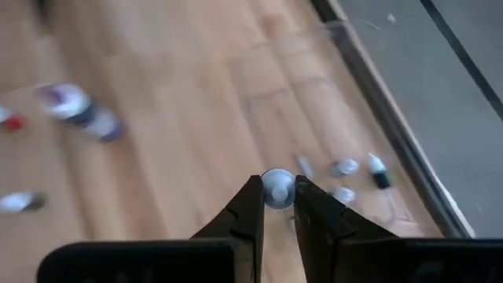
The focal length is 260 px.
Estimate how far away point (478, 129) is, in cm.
124.3
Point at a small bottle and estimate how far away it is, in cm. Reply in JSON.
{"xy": [68, 104], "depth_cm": 23.5}
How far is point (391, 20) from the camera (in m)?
1.374
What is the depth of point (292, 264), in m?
0.304
